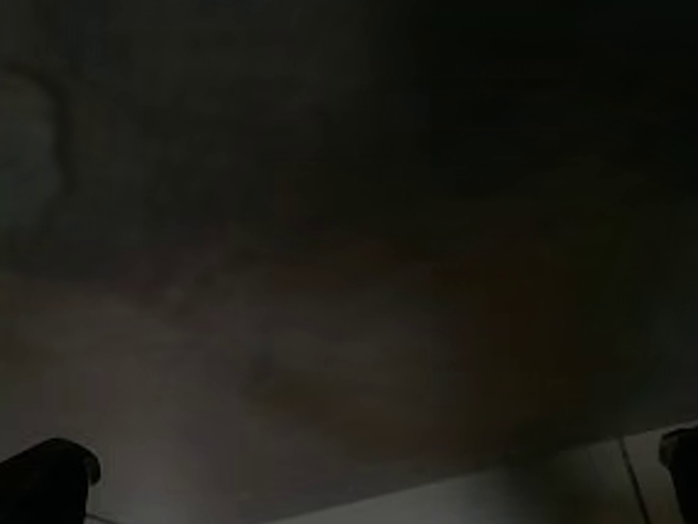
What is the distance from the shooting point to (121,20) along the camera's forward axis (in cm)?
9.1

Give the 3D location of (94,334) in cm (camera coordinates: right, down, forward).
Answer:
(-4.2, 1.2, 16.6)

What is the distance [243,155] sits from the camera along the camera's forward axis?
118 mm

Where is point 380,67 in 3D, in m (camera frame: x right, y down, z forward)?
(0.003, -0.020, 0.108)

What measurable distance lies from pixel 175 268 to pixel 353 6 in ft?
0.20

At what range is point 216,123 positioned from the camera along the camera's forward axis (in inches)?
4.35

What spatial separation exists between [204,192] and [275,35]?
3.2 centimetres

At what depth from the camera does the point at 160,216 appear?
12.9cm

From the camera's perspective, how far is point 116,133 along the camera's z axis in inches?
4.25

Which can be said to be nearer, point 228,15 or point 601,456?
point 228,15

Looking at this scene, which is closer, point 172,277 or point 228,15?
point 228,15

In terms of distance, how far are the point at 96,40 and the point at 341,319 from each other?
0.340 ft

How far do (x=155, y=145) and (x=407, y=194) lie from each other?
0.04 m

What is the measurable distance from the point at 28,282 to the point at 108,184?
0.098 feet

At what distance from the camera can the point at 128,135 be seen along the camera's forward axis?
0.11 metres

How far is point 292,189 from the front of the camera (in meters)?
0.13

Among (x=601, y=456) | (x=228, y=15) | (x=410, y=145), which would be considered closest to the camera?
(x=228, y=15)

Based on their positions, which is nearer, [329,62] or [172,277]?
[329,62]

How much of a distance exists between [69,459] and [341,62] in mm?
49

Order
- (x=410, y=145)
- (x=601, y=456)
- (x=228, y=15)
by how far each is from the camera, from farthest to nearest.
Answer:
(x=601, y=456), (x=410, y=145), (x=228, y=15)

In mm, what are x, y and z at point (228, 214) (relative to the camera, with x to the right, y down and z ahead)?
(-16, -6, 132)

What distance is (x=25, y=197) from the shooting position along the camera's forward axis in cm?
11.6

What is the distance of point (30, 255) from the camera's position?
13.1 cm
